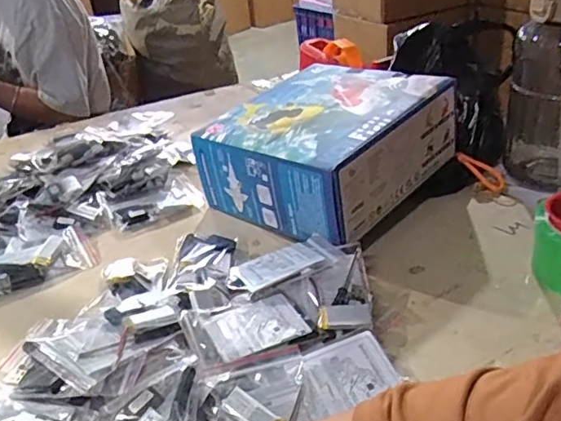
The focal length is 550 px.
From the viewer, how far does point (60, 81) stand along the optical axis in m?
1.048

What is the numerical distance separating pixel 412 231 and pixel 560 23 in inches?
9.44

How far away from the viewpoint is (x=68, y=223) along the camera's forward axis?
60.0cm

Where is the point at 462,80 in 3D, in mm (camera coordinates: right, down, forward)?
(232, -166, 706)

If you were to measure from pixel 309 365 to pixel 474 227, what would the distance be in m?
0.272

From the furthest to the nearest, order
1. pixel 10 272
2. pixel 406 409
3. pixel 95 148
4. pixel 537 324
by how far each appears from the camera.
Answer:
pixel 95 148 > pixel 10 272 > pixel 537 324 > pixel 406 409

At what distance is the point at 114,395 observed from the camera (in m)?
0.385

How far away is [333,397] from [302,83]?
1.296 ft

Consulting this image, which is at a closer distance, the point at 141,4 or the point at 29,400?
the point at 29,400

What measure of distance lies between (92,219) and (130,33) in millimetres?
1594

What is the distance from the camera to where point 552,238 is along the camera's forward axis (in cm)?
46.0

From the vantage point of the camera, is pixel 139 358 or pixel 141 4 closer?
pixel 139 358

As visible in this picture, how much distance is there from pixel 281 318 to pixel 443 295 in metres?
0.147

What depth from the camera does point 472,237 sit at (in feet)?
1.837

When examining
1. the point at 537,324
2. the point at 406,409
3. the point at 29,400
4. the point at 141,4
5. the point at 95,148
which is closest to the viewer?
the point at 406,409

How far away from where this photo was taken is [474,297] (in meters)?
0.473

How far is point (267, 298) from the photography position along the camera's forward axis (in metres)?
0.457

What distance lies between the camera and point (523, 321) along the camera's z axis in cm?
44.2

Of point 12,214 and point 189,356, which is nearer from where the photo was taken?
point 189,356

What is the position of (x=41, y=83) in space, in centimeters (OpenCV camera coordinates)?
(-46.9, -24.9, 105.5)

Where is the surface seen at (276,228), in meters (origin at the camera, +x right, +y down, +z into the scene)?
(-0.004, 0.019, 0.571)

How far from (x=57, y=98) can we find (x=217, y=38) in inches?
42.61

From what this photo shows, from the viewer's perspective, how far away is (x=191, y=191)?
659 millimetres
